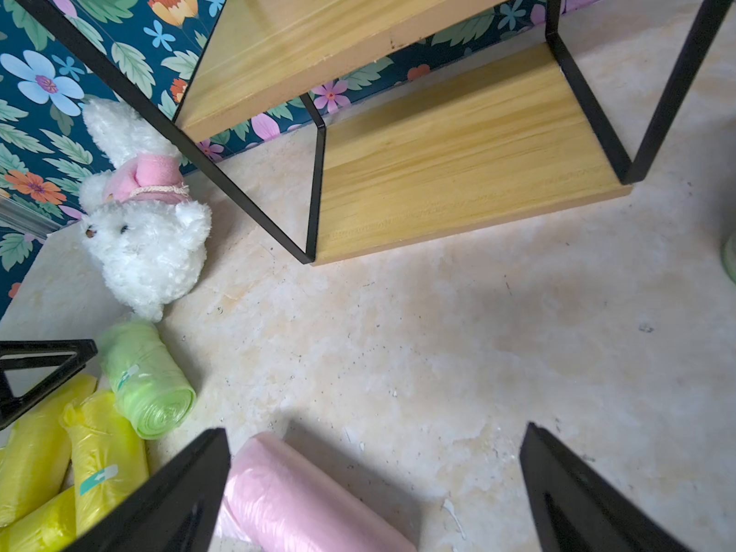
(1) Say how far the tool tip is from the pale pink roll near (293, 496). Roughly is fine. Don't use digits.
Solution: Six inches
